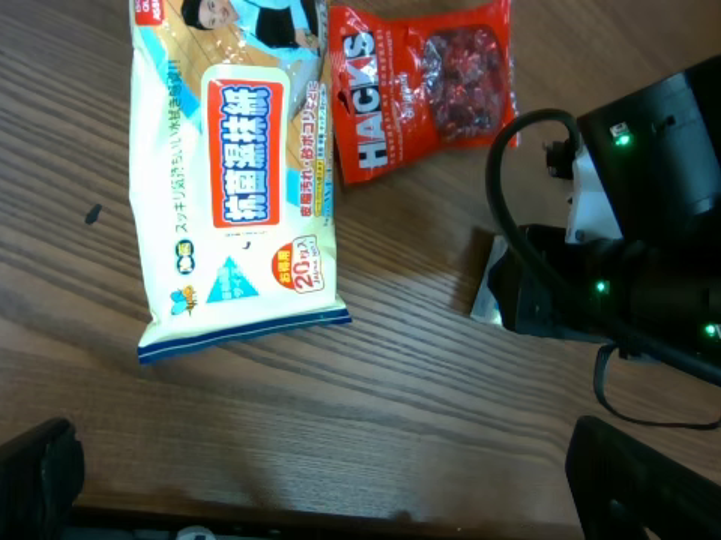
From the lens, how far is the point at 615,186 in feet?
0.68

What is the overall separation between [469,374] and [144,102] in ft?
1.07

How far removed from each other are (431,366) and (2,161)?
1.072 ft

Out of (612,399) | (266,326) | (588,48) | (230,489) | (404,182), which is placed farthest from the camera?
(612,399)

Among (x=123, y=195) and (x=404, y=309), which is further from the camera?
(x=404, y=309)

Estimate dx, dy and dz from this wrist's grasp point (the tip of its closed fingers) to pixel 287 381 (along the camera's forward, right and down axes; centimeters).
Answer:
(24.8, -4.4, 4.5)

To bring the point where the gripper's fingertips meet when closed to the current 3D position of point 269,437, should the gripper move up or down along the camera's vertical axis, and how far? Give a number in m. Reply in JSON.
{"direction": "down", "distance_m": 0.084}

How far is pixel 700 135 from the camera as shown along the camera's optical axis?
0.608ft

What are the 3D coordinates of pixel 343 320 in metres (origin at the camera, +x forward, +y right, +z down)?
(0.329, -0.012, 0.034)

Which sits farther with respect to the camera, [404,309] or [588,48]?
[588,48]

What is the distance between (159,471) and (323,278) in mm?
164

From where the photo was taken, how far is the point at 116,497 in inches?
11.47

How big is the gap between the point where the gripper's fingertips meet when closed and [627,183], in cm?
17.3

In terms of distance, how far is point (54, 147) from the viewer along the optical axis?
25.6 cm

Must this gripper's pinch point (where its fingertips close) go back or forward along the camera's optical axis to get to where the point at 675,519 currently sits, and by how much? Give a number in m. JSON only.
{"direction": "back", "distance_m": 0.025}

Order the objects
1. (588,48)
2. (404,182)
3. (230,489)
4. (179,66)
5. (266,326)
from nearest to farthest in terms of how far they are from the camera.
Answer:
(179,66)
(266,326)
(230,489)
(404,182)
(588,48)

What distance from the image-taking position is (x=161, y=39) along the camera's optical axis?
0.23 meters

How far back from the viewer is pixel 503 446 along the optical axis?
46.0 centimetres

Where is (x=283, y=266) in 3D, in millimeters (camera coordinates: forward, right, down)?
(304, -49, -2)

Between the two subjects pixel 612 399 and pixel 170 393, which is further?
pixel 612 399

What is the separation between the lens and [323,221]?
316 mm

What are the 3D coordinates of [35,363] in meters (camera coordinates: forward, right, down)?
(0.262, -0.184, 0.053)

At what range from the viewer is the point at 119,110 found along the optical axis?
27.0 cm

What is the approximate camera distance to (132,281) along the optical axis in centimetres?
28.4

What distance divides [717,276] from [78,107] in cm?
31.5

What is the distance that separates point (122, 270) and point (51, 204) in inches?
2.06

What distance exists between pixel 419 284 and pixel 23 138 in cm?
28.1
